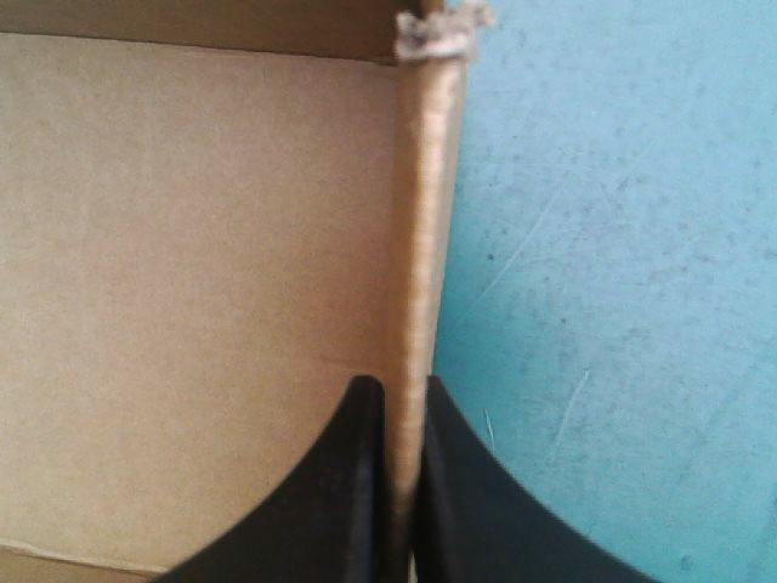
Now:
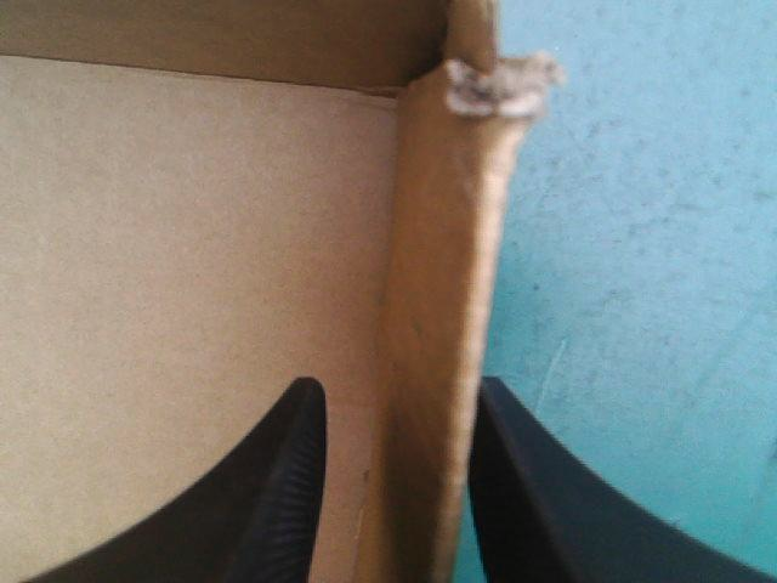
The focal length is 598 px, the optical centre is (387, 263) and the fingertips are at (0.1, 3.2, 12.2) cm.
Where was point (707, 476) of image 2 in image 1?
[715, 514]
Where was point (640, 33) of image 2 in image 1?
[666, 107]
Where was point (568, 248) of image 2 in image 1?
[595, 286]
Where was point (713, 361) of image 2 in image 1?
[723, 402]
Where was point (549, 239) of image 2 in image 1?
[578, 277]
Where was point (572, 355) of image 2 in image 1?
[594, 386]
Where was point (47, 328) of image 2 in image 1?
[86, 292]
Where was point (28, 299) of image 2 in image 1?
[70, 264]
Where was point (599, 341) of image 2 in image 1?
[619, 375]
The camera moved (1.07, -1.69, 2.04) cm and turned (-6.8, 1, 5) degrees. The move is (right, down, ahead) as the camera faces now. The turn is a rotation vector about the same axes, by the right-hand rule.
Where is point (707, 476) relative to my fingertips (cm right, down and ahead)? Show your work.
Match in image 1: (715, 514)
Lens distortion: small
Corrected for the turn = (715, 514) rotated by (6.8, -1, -5) degrees = (706, 405)
Parallax in y = 405 − 476 = -71 px
Pixels from centre = 405 − 263 = 142 px
Depth = (focal length × move down − pixels from centre × move ahead) ÷ parallax = (598 × (-1.69) − 142 × 2.04) ÷ (-71) = (-1010.62 − 289.68) ÷ (-71) = -1300.3 ÷ (-71) = 18.3 cm
Right of the camera = (x − centre x) × depth ÷ focal length = (707 − 387) × 18.3 ÷ 598 = 9.8 cm
Down from the camera = (y − centre y) × depth ÷ focal length = (476 − 263) × 18.3 ÷ 598 = 6.5 cm
From the fingertips = (right, down, depth) − fingertips = (9.8, 6.5, 18.3) − (0.1, 3.2, 12.2) = (9.7, 3.3, 6.1) cm
Between the fingers? no
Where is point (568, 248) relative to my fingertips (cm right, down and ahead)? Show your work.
Match in image 1: (595, 286)
Lens distortion: small
Corrected for the turn = (595, 286) rotated by (6.8, -1, -5) degrees = (582, 197)
Parallax in y = 197 − 248 = -51 px
Pixels from centre = 197 − 263 = -66 px
Depth = (focal length × move down − pixels from centre × move ahead) ÷ parallax = (598 × (-1.69) − (-66) × 2.04) ÷ (-51) = (-1010.62 − (-134.64)) ÷ (-51) = -875.98 ÷ (-51) = 17.2 cm
Right of the camera = (x − centre x) × depth ÷ focal length = (568 − 387) × 17.2 ÷ 598 = 5.2 cm
Down from the camera = (y − centre y) × depth ÷ focal length = (248 − 263) × 17.2 ÷ 598 = -0.4 cm
From the fingertips = (right, down, depth) − fingertips = (5.2, -0.4, 17.2) − (0.1, 3.2, 12.2) = (5.1, -3.6, 5.0) cm
Between the fingers? no
